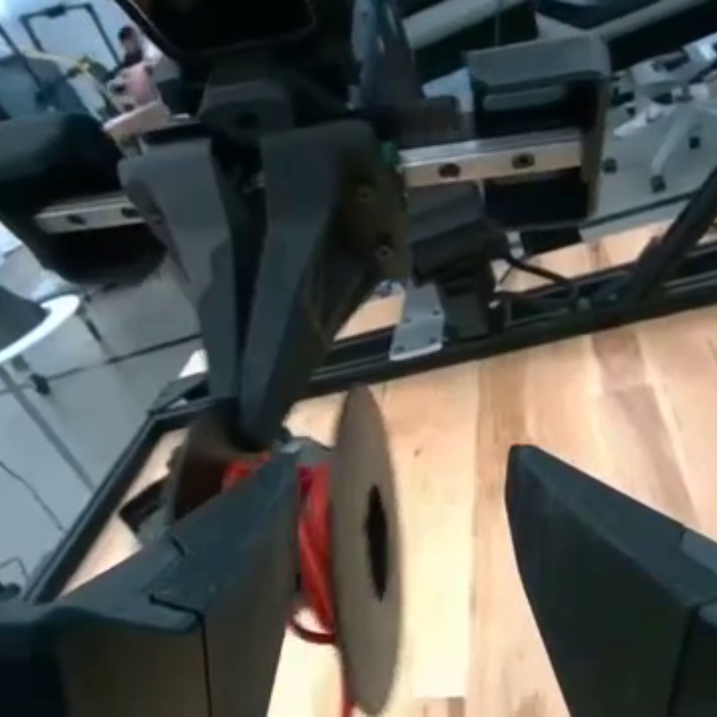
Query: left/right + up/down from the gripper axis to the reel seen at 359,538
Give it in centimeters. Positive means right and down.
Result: -0.9, 2.5
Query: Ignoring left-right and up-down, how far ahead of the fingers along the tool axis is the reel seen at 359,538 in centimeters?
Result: 1.8
